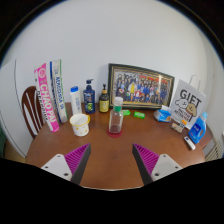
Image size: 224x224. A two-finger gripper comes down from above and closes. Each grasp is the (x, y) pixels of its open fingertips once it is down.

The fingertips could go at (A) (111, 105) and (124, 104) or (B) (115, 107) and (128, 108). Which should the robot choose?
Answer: A

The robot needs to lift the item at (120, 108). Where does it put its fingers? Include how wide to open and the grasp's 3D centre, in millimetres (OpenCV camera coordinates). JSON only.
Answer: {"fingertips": [[111, 105], [124, 106]], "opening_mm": 59, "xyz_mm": [23, -24, 389]}

